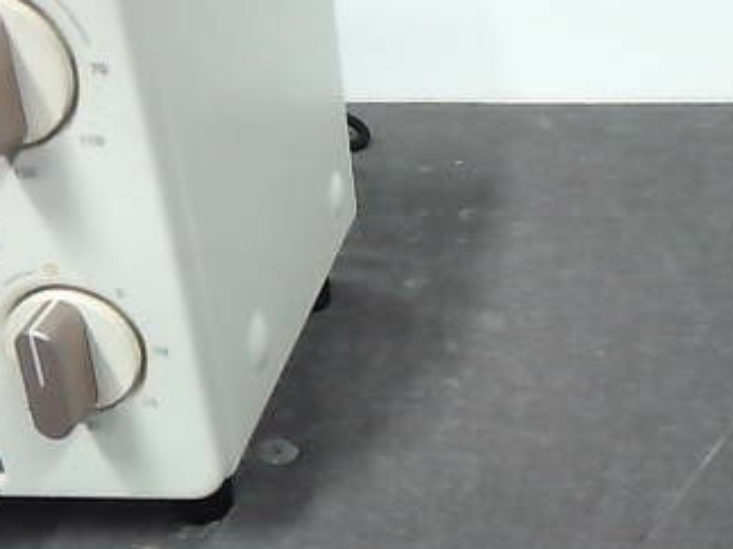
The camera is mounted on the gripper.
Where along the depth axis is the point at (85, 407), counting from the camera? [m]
Roughly 0.282 m
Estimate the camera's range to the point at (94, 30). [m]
Roughly 0.245 m
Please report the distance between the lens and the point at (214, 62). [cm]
Roughly 29.4 cm
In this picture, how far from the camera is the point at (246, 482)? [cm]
Roughly 35.3 cm
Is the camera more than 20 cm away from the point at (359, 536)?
Yes
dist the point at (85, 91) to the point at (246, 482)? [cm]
Roughly 15.3 cm
